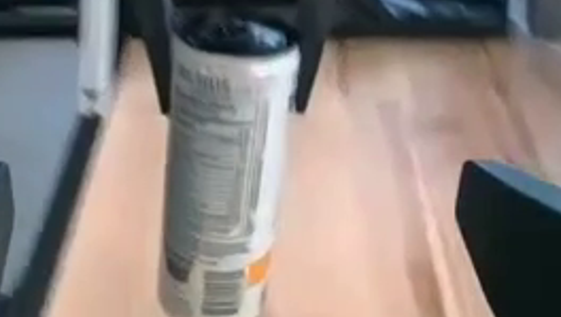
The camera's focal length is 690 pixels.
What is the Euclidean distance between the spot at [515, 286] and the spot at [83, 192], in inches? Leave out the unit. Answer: 16.2
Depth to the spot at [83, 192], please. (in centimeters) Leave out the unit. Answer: 47.4
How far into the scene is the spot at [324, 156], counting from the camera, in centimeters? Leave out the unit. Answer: 50.8
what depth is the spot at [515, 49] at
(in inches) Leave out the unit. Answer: 24.0
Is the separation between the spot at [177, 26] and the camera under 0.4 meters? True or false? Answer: true
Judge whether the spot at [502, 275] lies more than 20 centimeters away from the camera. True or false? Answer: false
